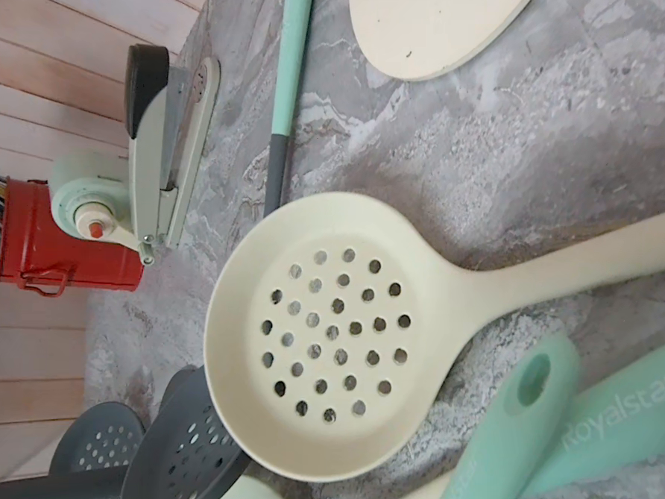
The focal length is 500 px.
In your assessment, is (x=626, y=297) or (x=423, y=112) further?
(x=423, y=112)

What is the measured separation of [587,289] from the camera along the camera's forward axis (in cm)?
13.2

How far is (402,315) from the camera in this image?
0.193m

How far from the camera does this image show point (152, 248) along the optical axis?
48.2 centimetres

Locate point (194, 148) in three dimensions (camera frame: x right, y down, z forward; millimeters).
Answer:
(-108, -76, 444)

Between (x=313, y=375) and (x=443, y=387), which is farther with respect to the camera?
(x=313, y=375)

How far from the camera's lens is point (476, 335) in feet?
0.562

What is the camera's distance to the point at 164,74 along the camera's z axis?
1.348 ft

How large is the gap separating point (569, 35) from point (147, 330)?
48.0 centimetres

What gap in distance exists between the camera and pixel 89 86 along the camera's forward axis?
61.4 centimetres

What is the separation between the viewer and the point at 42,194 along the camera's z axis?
0.520 metres

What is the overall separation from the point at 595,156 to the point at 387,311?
9.4 centimetres

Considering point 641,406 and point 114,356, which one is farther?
point 114,356

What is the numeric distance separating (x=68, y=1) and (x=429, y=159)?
453 mm

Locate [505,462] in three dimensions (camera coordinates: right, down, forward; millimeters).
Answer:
(43, 50, 117)

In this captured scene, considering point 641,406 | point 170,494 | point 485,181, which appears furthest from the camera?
point 170,494

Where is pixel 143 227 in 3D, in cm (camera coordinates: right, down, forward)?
(-15.4, -1.6, 46.1)

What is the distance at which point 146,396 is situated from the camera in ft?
1.695

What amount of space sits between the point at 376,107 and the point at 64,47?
17.64 inches

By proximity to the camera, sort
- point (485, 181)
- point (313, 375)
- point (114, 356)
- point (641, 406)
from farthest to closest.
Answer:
point (114, 356) > point (313, 375) > point (485, 181) > point (641, 406)

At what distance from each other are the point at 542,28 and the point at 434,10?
0.056m

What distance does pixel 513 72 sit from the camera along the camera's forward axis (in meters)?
0.171

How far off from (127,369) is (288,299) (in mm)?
436
